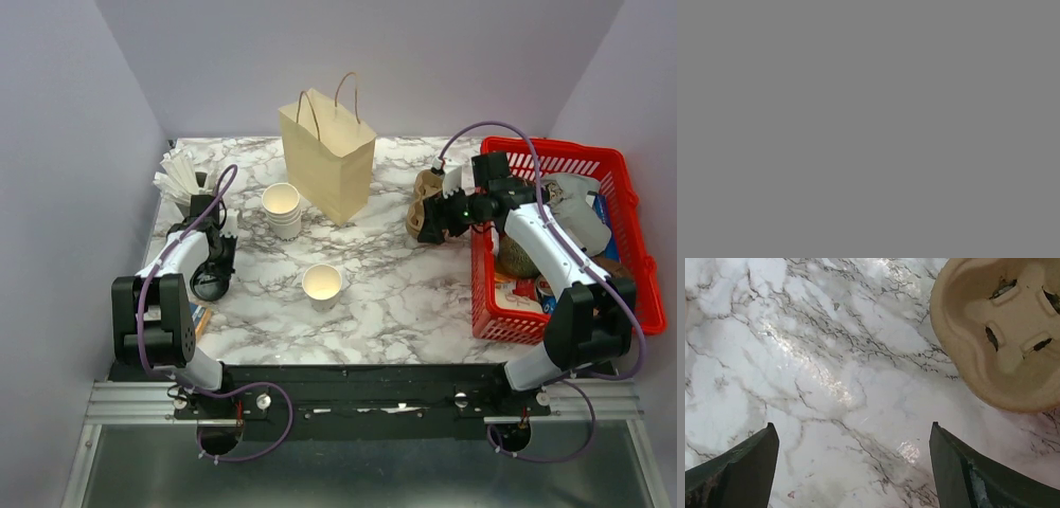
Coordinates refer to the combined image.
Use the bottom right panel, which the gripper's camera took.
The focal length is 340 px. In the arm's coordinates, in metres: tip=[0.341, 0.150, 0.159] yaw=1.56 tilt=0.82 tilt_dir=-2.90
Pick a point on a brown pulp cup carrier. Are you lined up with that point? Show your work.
Brown pulp cup carrier: at (1037, 322)
Where the gripper would land if it went straight down: (904, 400)
Gap right in the picture ≈ 0.095 m
Gap up in the picture ≈ 0.058 m
Picture right, in the arm's axes = (cos(yaw), sin(yaw)) = (cos(1.56), sin(1.56)) = (0.011, 1.000)
Picture up, in the arm's axes = (-sin(yaw), cos(yaw)) = (-1.000, 0.011)
Move = gap right × picture right + gap up × picture up = 0.095 × (0.011, 1.000) + 0.058 × (-1.000, 0.011) = (-0.057, 0.096) m
New position = tip + move = (0.341, 0.150) + (-0.057, 0.096) = (0.284, 0.246) m
Distance to move = √((-0.057)² + 0.096²) = 0.112 m
Lined up (within 0.02 m)? 0.112 ≥ 0.02, so no
